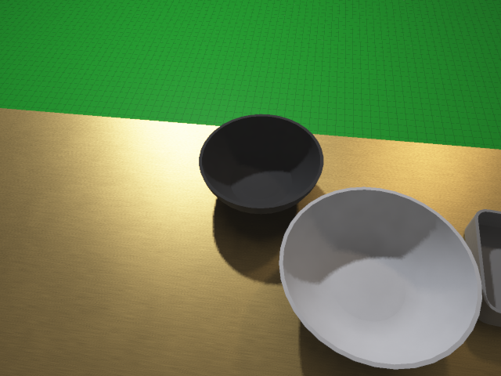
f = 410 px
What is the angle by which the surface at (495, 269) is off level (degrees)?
0
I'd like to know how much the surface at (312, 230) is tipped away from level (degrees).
50
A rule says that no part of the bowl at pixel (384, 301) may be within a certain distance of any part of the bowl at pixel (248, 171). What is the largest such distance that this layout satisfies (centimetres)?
1
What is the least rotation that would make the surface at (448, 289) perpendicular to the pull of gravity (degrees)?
49
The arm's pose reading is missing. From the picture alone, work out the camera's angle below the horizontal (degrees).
53
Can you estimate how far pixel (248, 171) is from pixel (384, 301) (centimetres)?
18
